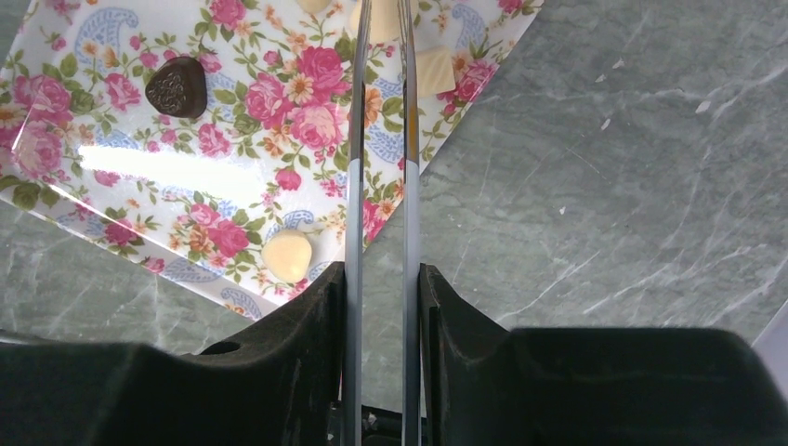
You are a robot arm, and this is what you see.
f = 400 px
If this photo were cropped to just its right half, would most of the floral tray at pixel (176, 190) survive the crop? Format: JSON
=> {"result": "no"}
If this image were projected onto a see-through screen, is the floral tray at pixel (176, 190) on the right or left for viewers on the projector's side? Format: JSON
=> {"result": "left"}
